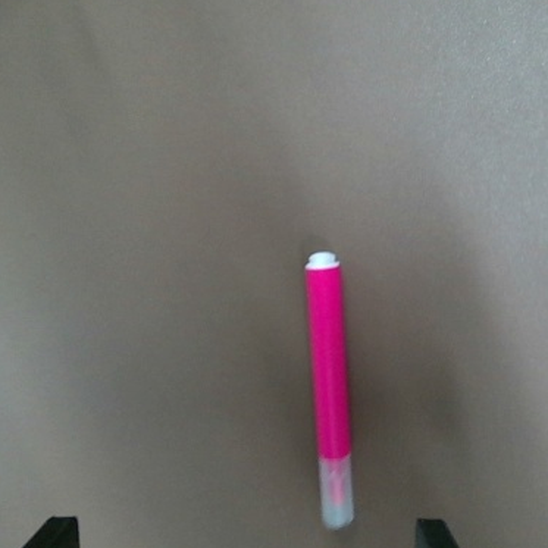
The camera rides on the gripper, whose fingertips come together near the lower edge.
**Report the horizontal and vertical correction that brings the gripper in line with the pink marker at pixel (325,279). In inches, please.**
1.1 right / 2.8 up

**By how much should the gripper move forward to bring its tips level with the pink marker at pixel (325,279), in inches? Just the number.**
3.6

